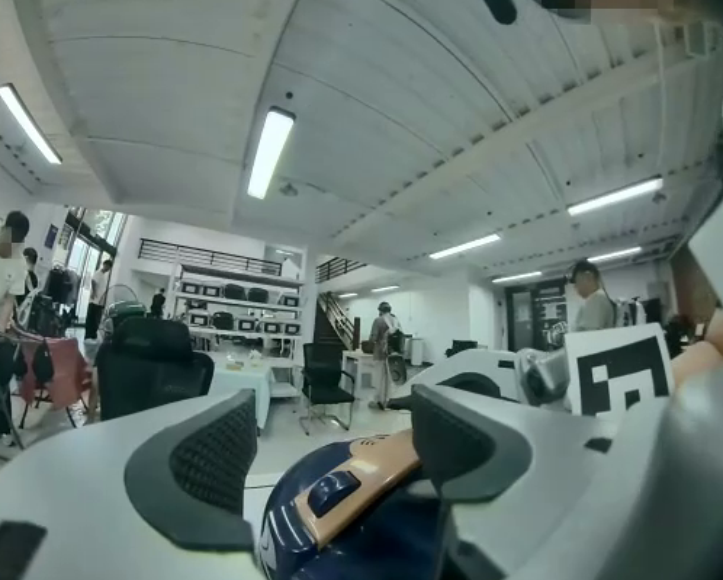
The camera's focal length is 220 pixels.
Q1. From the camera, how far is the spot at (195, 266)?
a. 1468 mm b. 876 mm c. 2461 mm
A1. c. 2461 mm

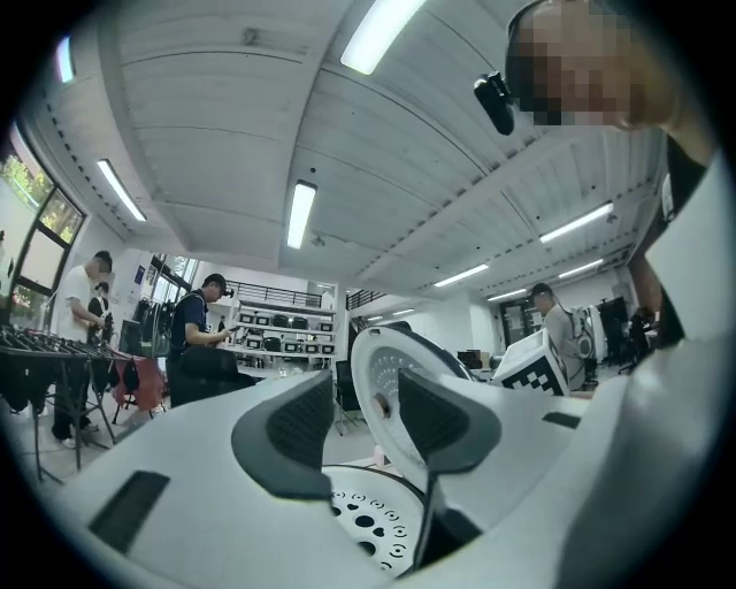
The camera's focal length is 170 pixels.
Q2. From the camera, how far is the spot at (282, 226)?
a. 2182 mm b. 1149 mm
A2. a. 2182 mm

